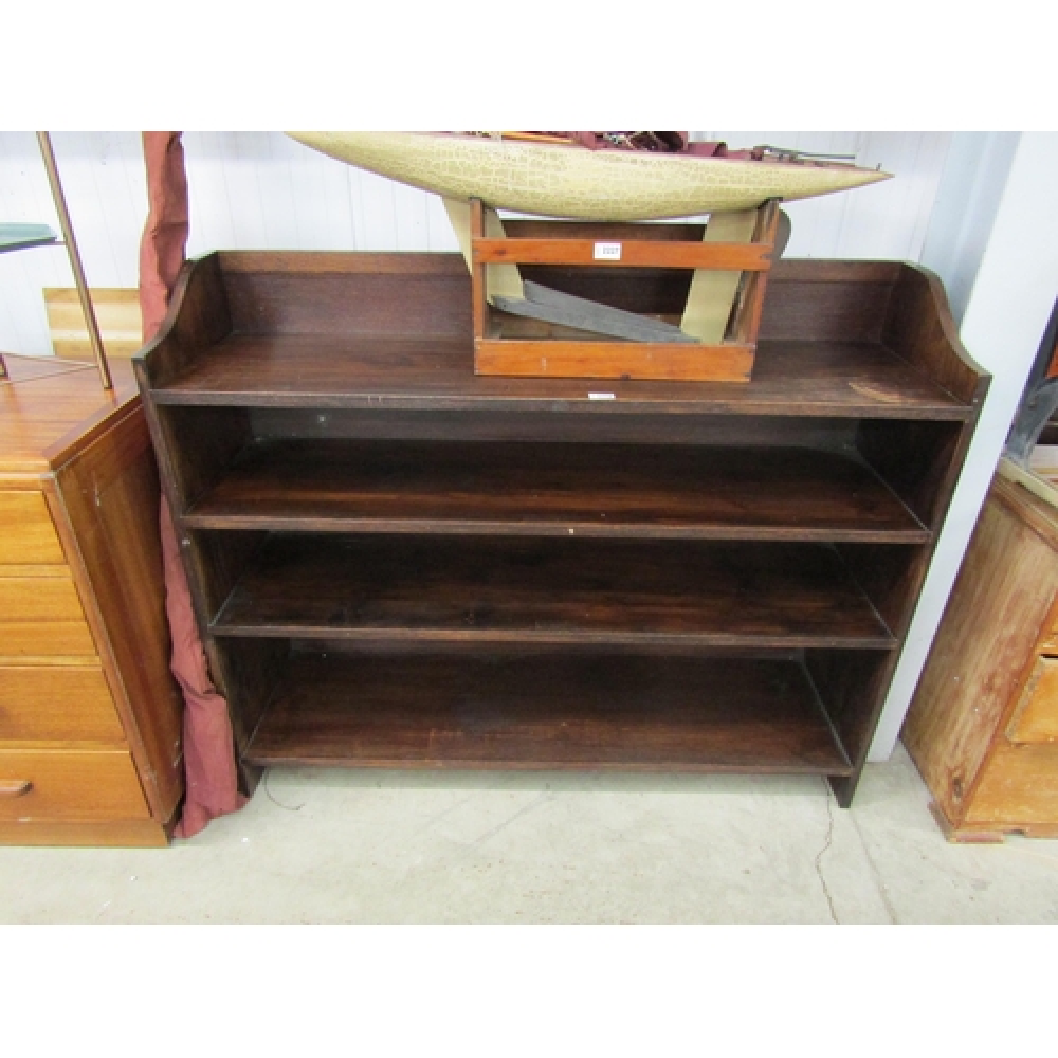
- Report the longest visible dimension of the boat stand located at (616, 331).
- Approximately 0.40 m
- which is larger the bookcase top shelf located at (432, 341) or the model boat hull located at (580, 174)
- The bookcase top shelf
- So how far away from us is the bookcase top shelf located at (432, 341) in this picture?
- Approximately 1.45 m
